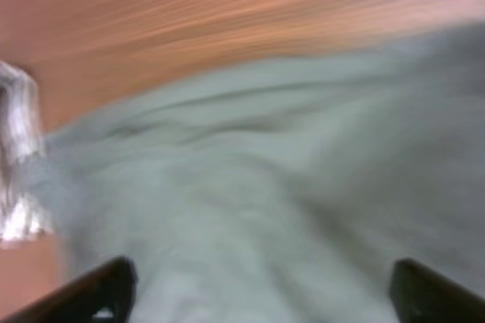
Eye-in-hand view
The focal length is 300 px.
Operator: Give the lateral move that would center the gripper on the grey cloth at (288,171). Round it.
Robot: Right 0.02 metres.
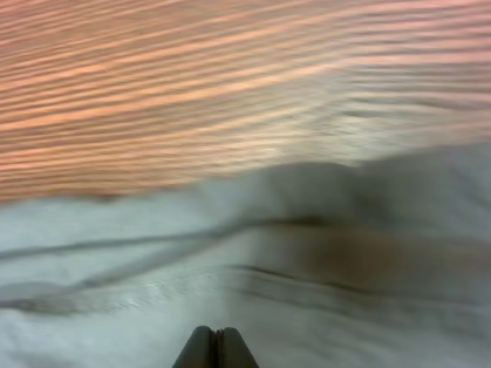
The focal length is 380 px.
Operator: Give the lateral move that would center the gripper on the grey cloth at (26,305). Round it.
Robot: Left 0.10 metres.
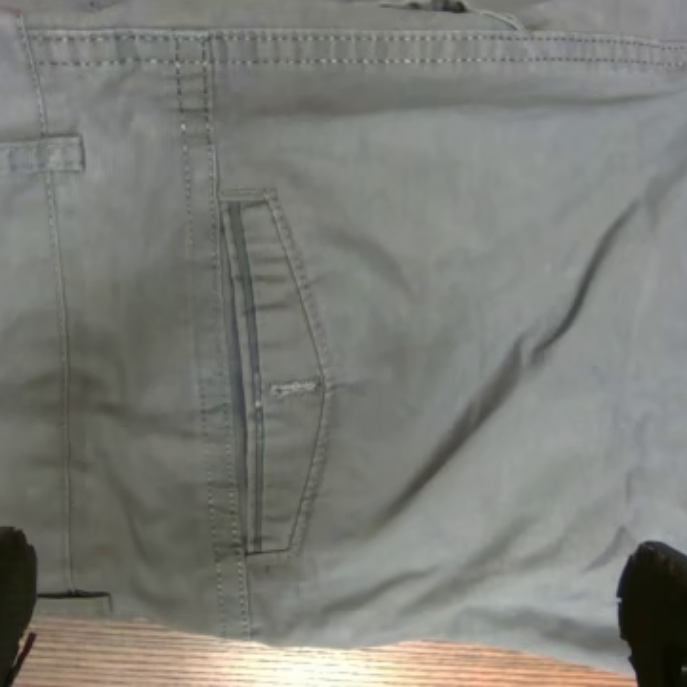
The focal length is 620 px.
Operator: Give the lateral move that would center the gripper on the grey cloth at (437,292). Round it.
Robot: Right 0.04 metres.
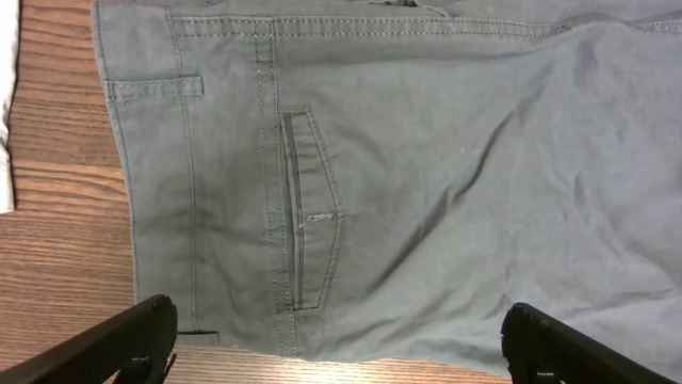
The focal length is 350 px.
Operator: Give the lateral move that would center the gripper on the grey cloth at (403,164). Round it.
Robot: Right 0.04 metres.
